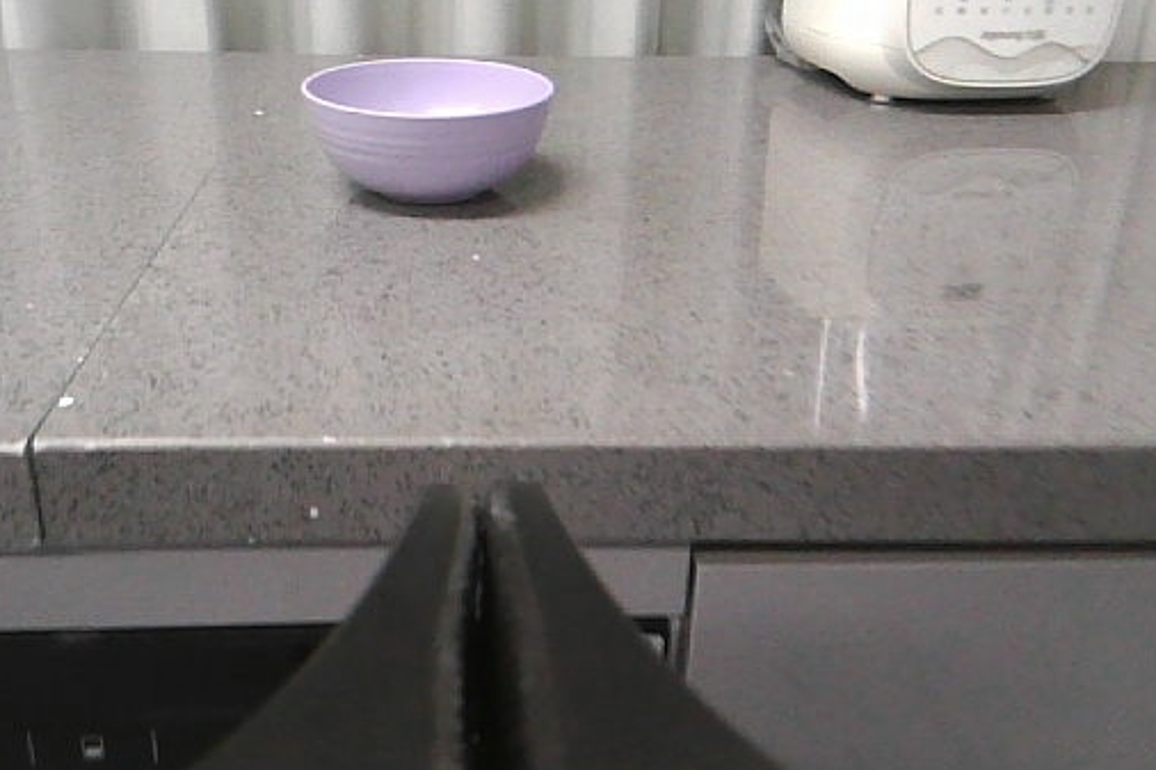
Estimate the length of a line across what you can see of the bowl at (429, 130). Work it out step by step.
Actual size ≈ 11.4 cm
Opposite edges: (316, 130), (542, 130)
Size in pixels = 542 − 316 = 226 px
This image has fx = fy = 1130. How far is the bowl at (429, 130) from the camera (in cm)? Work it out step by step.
Distance from the camera = focal length × actual size ÷ size in pixels = 1130 × 11.4 ÷ 226 = 57.0 cm
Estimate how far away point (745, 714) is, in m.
0.439
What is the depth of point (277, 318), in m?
0.464
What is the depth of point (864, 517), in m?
0.390
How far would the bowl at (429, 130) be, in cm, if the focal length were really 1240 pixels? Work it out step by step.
Distance from the camera = focal length × actual size ÷ size in pixels = 1240 × 11.4 ÷ 226 = 62.5 cm
